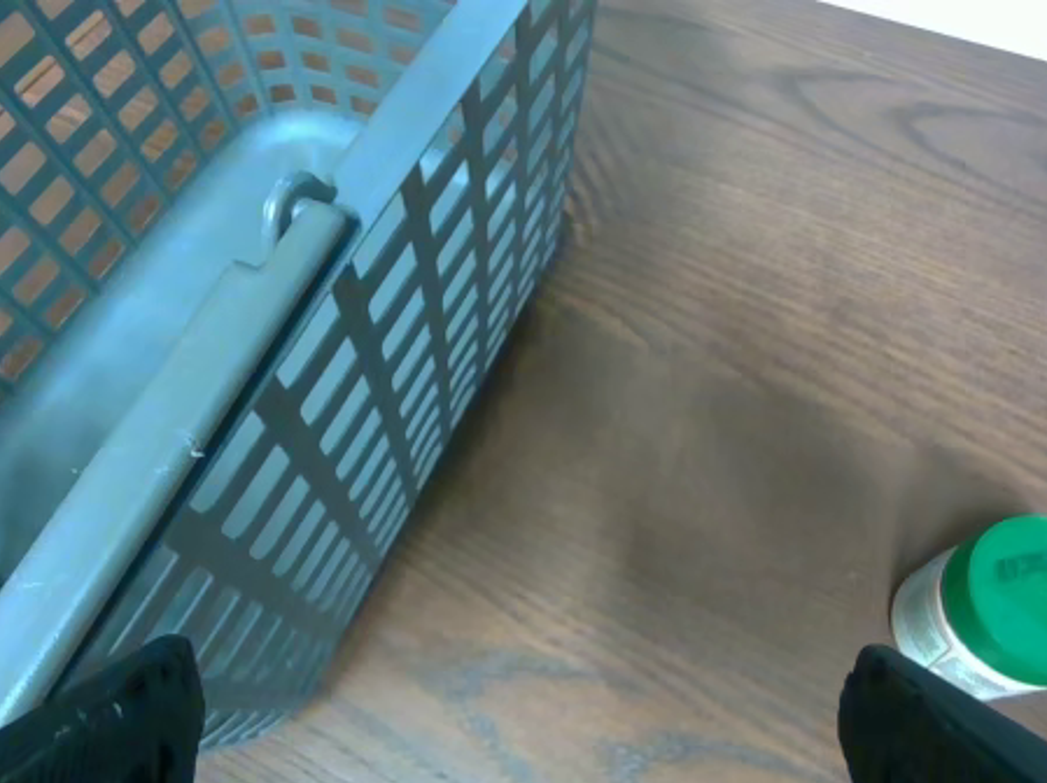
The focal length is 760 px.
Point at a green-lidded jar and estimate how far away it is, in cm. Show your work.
Pixel: (1017, 609)
Endpoints: (993, 528), (1034, 691)
Span in pixels = sqrt((1034 - 993)**2 + (691 - 528)**2) = 168 px
True span ~ 6.5 cm
Distance = focal length * true span / span in pixels = 760 * 6.5 / 168 = 29.4 cm
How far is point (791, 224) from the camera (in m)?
0.48
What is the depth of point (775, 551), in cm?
39.6
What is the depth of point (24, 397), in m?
0.42
